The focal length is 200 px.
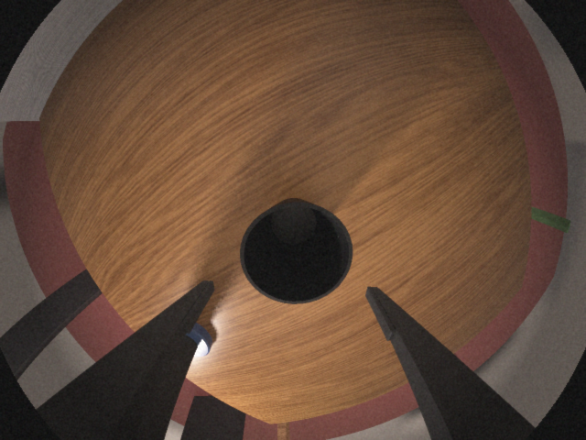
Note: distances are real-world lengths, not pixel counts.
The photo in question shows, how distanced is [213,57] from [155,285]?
0.342 meters

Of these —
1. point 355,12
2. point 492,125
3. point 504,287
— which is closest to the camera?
point 355,12

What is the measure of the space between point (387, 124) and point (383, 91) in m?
0.044

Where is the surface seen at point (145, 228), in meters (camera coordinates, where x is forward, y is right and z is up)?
(0.231, -0.213, -0.013)

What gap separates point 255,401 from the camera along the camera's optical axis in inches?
14.16

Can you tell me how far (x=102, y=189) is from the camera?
21.2cm

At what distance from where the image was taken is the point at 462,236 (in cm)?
24.6

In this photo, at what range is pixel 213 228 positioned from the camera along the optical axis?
0.233 meters

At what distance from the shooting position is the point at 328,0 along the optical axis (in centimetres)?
15.0

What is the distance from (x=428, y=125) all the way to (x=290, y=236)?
9.27 inches

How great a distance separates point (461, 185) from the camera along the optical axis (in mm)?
223

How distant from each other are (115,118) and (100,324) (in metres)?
2.532

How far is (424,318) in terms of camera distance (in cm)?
28.9

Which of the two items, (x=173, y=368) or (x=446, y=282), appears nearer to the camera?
(x=173, y=368)

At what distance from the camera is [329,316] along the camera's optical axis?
274mm

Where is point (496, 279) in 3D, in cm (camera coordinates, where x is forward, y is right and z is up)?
(28.2, 49.1, -14.2)

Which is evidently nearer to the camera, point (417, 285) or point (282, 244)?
point (282, 244)
